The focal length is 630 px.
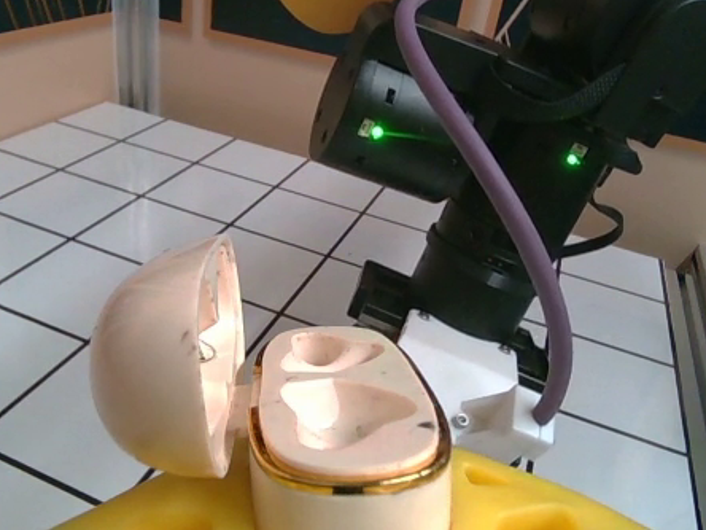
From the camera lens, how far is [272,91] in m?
0.80

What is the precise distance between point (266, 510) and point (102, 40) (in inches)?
33.05

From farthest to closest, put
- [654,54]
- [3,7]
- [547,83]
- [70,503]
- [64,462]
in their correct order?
[3,7] > [64,462] > [70,503] > [547,83] > [654,54]

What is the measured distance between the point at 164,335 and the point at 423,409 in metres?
0.03

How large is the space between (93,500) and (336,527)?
31.5 centimetres

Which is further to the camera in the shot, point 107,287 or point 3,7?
point 3,7

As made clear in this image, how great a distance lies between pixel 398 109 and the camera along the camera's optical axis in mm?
241

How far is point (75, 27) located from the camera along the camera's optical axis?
729 millimetres

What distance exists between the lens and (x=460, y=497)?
0.07 m

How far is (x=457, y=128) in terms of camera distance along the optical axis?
7.50 inches

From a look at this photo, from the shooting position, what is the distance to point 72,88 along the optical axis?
2.479ft

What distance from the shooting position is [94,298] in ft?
1.54

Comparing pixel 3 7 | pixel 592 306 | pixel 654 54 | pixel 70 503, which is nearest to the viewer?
pixel 654 54

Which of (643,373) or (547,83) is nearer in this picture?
(547,83)

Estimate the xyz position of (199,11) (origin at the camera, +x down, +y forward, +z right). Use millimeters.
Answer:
(-321, 784, -195)

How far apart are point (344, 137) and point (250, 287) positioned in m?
0.29

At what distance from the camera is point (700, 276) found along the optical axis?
670 millimetres

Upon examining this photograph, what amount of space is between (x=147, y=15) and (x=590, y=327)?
65.0 cm

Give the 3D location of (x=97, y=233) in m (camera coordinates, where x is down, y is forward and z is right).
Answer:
(-0.028, 0.546, -0.226)

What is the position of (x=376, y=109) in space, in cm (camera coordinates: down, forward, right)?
(-6.0, 24.0, 0.9)

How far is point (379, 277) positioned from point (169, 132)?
0.53 metres

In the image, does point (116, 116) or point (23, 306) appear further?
point (116, 116)

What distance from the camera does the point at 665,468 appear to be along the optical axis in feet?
1.35
